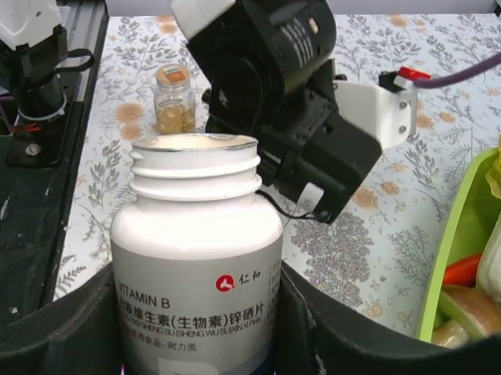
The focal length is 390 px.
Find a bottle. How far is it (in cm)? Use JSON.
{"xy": [196, 246], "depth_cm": 9.4}
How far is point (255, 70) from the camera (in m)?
0.220
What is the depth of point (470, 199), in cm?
44.2
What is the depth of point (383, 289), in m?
0.399
